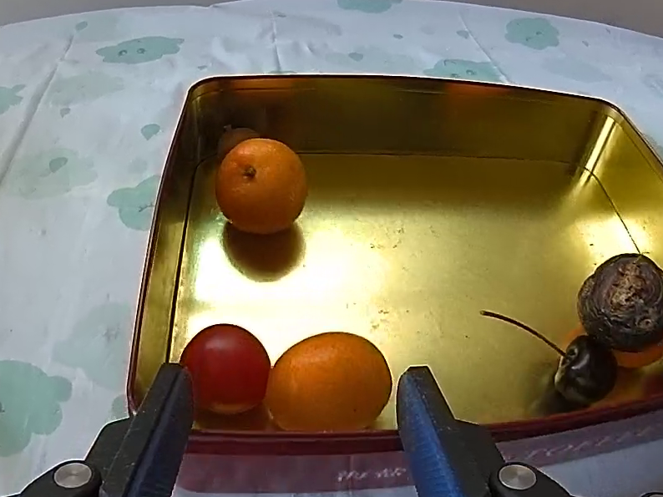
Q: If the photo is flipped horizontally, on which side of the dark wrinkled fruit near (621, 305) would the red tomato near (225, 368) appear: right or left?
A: Right.
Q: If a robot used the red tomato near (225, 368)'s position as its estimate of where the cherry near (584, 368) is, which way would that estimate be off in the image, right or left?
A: Left.
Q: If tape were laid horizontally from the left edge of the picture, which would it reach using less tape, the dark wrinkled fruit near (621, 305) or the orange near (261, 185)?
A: The orange.
